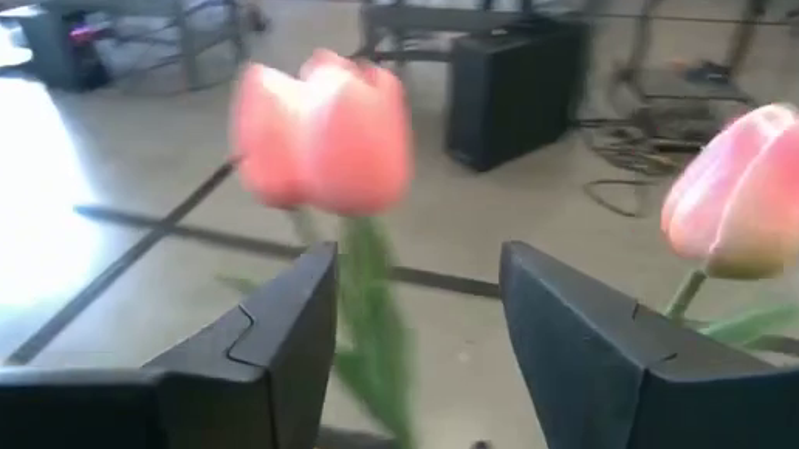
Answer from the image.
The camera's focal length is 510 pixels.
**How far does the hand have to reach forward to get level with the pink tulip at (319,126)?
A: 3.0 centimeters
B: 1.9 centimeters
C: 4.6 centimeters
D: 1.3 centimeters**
C

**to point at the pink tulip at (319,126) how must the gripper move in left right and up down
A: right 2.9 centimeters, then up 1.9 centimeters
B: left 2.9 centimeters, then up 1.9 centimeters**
B

